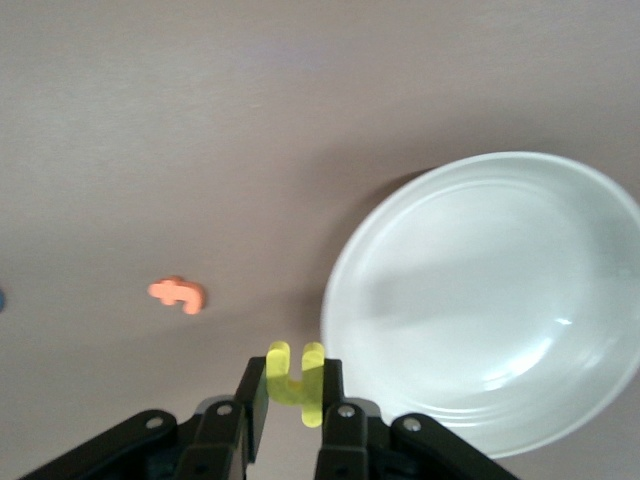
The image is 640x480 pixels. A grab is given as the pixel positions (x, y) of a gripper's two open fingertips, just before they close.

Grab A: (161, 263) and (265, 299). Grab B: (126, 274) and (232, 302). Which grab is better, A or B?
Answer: B

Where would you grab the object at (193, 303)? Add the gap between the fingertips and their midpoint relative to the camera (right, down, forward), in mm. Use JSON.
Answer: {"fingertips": [[169, 317], [192, 265]], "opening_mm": 38, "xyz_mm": [-88, 31, 240]}

